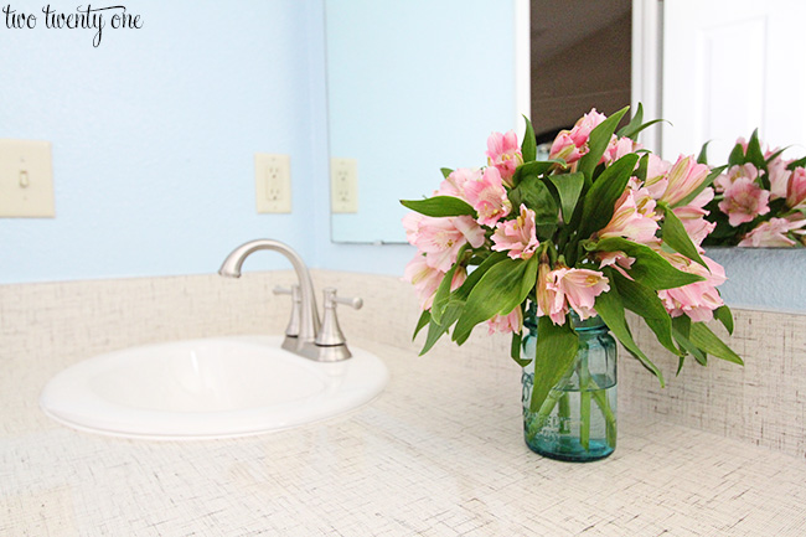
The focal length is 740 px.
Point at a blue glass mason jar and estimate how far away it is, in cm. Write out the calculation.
Pixel: (574, 397)
Endpoints: (567, 460), (585, 319)
Size in pixels = √((585 - 567)² + (460 - 319)²) = 142 px
True size ≈ 13.0 cm
Distance = focal length × true size / size in pixels = 740 × 13.0 / 142 = 67.7 cm
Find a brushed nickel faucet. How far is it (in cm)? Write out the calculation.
Pixel: (301, 305)
Endpoints: (247, 242), (345, 359)
Size in pixels = √((345 - 247)² + (359 - 242)²) = 153 px
True size ≈ 21.1 cm
Distance = focal length × true size / size in pixels = 740 × 21.1 / 153 = 102.1 cm
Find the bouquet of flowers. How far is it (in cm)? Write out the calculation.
Pixel: (571, 246)
Endpoints: (409, 241), (722, 268)
Size in pixels = √((722 - 409)² + (268 - 241)²) = 314 px
True size ≈ 26.5 cm
Distance = focal length × true size / size in pixels = 740 × 26.5 / 314 = 62.5 cm
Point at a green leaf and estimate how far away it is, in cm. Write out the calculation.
Pixel: (646, 264)
Endpoints: (587, 244), (702, 280)
Size in pixels = √((702 - 587)² + (280 - 244)²) = 121 px
True size ≈ 9.7 cm
Distance = focal length × true size / size in pixels = 740 × 9.7 / 121 = 59.3 cm
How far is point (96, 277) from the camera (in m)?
1.085
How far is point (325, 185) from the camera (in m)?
1.294
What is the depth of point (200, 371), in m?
1.068
